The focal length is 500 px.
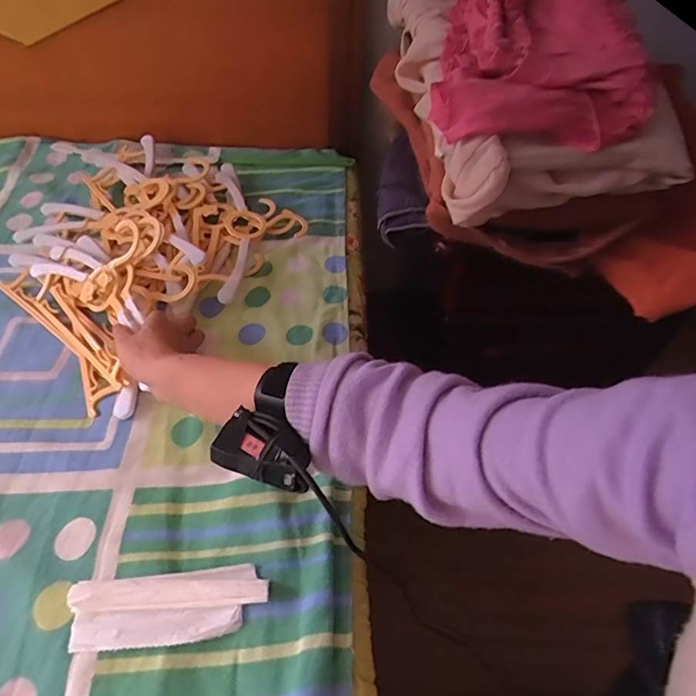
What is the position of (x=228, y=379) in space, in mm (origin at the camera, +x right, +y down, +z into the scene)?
(-101, 27, 422)

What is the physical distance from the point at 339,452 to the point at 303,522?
13.5cm

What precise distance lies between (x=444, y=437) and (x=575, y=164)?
12.22 inches

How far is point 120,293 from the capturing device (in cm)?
56.2

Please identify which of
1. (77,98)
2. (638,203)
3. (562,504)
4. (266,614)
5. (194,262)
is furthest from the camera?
(77,98)

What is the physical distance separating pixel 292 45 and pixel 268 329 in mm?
451

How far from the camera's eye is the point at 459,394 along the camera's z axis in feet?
1.098

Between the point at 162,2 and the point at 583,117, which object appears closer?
the point at 583,117

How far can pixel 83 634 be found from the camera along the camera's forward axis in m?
0.405

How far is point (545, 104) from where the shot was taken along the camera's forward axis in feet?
1.450

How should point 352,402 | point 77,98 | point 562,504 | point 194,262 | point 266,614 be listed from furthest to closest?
point 77,98 → point 194,262 → point 266,614 → point 352,402 → point 562,504

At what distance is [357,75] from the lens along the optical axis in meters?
0.760

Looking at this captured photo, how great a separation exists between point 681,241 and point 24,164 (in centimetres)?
94.3

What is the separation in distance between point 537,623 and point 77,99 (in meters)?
1.163

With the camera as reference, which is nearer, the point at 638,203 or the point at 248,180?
the point at 638,203

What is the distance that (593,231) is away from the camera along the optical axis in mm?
547

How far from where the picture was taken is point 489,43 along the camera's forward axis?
0.461m

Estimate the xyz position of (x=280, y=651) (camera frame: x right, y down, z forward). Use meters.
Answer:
(-0.055, 0.241, 0.404)

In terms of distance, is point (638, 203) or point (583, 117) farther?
point (638, 203)

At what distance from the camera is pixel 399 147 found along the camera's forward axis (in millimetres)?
680

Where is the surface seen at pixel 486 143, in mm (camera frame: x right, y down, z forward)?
(122, -182, 442)

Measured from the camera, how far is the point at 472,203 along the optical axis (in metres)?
0.456

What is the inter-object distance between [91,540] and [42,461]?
10.6 cm
